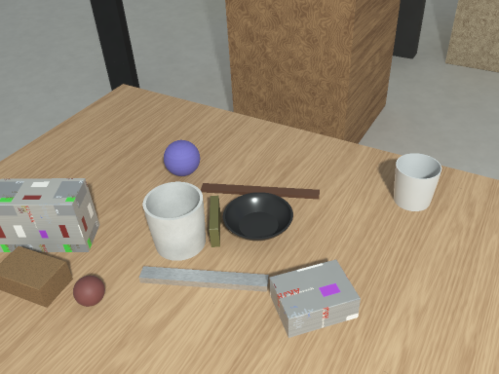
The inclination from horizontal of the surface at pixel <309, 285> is 0 deg.
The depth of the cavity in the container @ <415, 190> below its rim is 6.8 centimeters.
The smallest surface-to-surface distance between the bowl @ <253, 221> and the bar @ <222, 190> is 3.3 centimeters.
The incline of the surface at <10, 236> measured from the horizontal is 90 deg.
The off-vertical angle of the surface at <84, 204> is 0 deg.
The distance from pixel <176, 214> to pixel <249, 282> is 17.8 centimeters.
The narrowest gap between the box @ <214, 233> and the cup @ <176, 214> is 0.7 centimeters.
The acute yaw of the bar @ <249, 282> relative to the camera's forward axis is 81 deg.
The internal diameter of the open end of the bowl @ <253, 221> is 10.5 centimeters.
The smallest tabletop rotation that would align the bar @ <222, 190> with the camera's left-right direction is 8 deg.
